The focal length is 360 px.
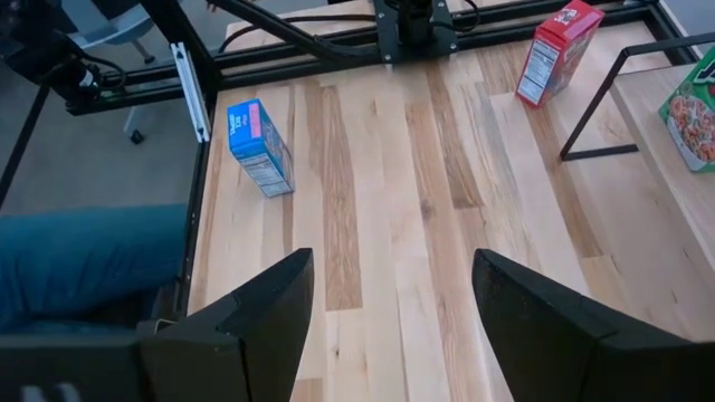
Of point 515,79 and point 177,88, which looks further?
point 177,88

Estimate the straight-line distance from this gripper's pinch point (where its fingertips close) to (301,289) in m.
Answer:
0.033

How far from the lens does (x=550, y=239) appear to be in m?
0.449

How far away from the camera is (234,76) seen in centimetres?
64.5

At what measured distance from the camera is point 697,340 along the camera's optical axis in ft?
1.242

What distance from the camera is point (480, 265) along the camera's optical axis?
101 millimetres

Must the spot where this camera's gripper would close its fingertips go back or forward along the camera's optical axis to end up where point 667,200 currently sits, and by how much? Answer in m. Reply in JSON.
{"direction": "forward", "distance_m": 0.201}

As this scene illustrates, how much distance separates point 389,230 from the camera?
0.487 meters

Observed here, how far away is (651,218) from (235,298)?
1.750ft

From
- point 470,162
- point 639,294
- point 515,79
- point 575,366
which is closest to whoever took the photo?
point 575,366

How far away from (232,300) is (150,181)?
1.867m

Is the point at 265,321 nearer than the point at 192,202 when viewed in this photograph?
Yes

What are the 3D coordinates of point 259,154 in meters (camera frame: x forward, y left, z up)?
(0.443, 0.127, 0.060)

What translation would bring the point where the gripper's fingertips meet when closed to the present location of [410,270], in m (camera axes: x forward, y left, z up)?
(0.349, -0.049, -0.066)

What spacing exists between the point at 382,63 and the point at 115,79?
0.505 metres

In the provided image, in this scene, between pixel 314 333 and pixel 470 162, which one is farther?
pixel 470 162

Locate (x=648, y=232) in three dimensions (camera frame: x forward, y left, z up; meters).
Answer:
(0.436, -0.348, -0.036)

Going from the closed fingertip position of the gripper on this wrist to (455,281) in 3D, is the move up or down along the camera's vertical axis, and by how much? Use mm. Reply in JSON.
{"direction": "down", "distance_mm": 78}

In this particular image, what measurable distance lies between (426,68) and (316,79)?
0.623ft

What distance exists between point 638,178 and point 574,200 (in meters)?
0.090

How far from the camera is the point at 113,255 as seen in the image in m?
0.620

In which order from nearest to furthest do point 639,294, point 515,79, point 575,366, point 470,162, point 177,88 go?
point 575,366 < point 639,294 < point 470,162 < point 515,79 < point 177,88

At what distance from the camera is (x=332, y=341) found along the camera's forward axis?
0.432m

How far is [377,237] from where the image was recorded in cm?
48.5

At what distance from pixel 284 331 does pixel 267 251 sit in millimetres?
437

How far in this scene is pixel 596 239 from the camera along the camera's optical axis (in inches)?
17.37

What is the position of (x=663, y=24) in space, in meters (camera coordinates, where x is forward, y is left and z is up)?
(0.556, -0.466, 0.280)
